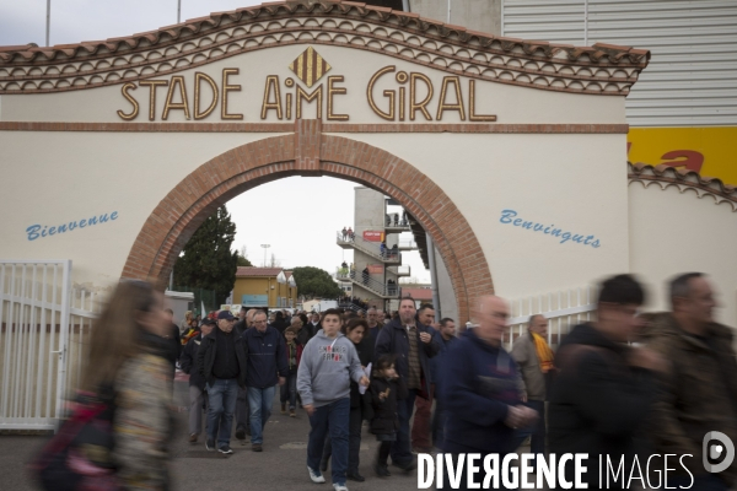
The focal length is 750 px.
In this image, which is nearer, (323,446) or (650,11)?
(323,446)

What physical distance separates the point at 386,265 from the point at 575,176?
48.6 meters

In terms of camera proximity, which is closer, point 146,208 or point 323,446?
point 323,446

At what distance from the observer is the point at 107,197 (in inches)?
456

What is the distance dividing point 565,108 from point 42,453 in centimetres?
967

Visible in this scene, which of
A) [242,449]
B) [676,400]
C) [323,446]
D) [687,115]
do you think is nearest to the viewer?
[676,400]

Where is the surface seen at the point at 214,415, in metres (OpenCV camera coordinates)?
(-2.10, 2.32, 10.20)

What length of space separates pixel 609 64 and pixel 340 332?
5829mm

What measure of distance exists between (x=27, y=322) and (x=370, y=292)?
1856 inches

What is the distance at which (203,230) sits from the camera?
5131cm

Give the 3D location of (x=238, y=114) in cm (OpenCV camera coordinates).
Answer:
(-202, -204, 1166)

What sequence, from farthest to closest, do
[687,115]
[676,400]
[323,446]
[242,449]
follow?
1. [687,115]
2. [242,449]
3. [323,446]
4. [676,400]

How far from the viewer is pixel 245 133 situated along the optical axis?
11656mm

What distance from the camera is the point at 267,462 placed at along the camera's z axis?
31.4 feet

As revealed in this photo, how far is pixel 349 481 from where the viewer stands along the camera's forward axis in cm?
853

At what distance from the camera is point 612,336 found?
12.4 feet

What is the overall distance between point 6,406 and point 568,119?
9310mm

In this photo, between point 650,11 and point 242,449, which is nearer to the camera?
point 242,449

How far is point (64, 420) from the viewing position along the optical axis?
354cm

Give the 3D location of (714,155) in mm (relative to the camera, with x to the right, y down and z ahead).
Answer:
(7105, -1855, 15367)

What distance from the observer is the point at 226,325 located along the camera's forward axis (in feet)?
34.6

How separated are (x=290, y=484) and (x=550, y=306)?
4.80m

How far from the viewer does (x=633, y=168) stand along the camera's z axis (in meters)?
11.4
